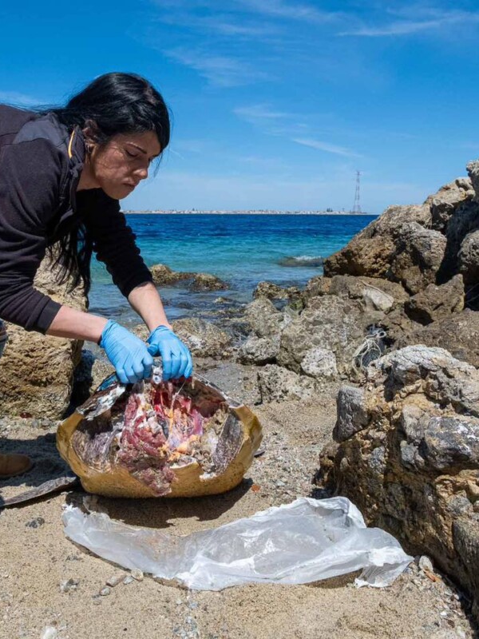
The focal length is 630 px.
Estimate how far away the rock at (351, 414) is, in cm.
247.3
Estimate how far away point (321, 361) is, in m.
5.316
